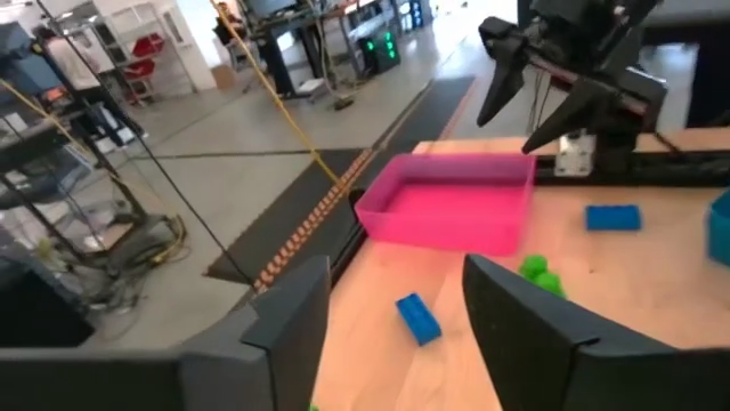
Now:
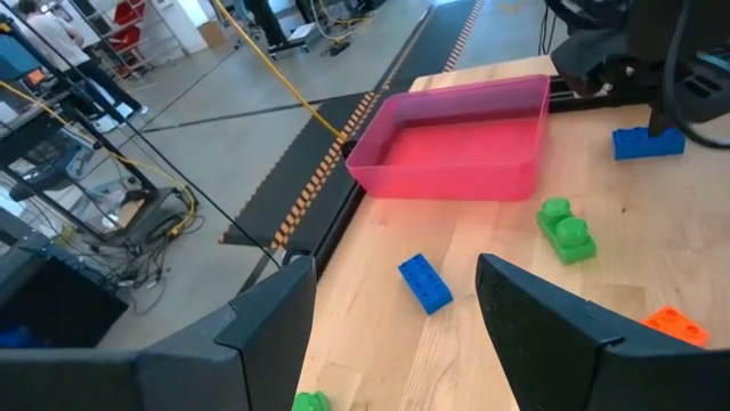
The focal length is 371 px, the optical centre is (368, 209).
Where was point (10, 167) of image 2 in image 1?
[6, 176]
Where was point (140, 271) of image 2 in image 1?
[115, 295]
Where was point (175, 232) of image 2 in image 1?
[158, 260]
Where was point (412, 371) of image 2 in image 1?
[402, 394]
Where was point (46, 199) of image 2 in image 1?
[33, 210]
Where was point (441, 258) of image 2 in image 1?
[434, 298]
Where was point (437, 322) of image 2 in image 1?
[426, 353]
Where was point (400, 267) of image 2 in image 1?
[397, 303]
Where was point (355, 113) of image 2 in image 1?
[352, 166]
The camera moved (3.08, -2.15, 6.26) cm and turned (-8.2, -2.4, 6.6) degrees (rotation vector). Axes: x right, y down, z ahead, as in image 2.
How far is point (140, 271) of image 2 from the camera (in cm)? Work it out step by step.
Same point in image 1: (115, 295)
Lens distortion: small
Corrected for the turn = (115, 295) rotated by (8.2, 2.4, -6.6) degrees = (151, 265)
Shift in x = 151 - 140 = 11 px
Pixels from centre = 151 - 368 = -217 px
Depth = (focal length · move right - pixels from centre · move ahead) / shift = (371 · 3.08 - (-217) · 6.26) / 11 = (1142.68 - (-1358.42)) / 11 = 2501.1 / 11 = 227.4 cm
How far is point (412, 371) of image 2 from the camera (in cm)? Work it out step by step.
Same point in image 1: (402, 394)
Lens distortion: small
Corrected for the turn = (402, 394) rotated by (8.2, 2.4, -6.6) degrees = (432, 327)
Shift in y = 327 - 371 = -44 px
Pixels from centre = 327 - 209 = 118 px
Depth = (focal length · move down - pixels from centre · move ahead) / shift = (371 · (-2.15) - 118 · 6.26) / (-44) = (-797.65 - 738.68) / (-44) = -1536.33 / (-44) = 34.9 cm
